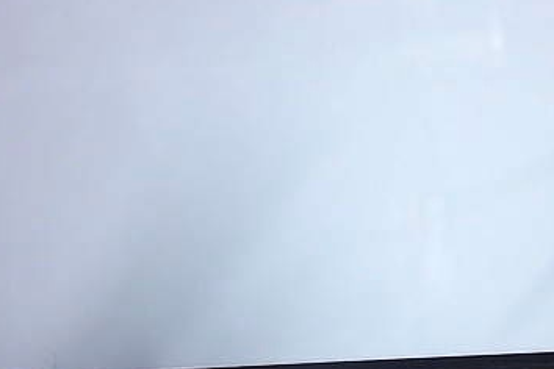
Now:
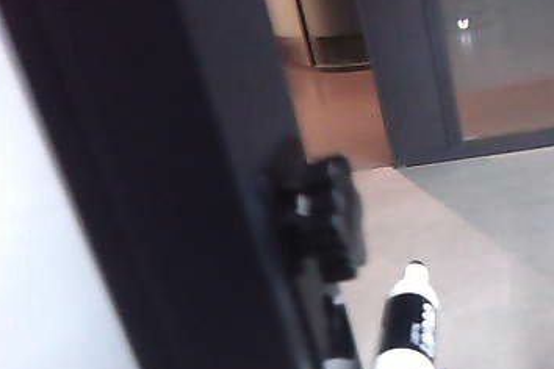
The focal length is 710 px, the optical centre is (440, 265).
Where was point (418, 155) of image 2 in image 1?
hidden
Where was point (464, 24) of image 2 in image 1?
out of view
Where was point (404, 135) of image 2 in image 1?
hidden
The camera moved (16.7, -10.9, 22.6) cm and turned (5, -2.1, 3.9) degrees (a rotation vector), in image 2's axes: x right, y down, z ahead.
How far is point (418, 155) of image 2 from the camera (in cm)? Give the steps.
In image 1: hidden, so can't triangulate
Estimated depth ~ 272.3 cm
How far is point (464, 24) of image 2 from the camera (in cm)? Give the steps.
In image 1: out of view, so can't triangulate
Estimated depth ~ 255.1 cm
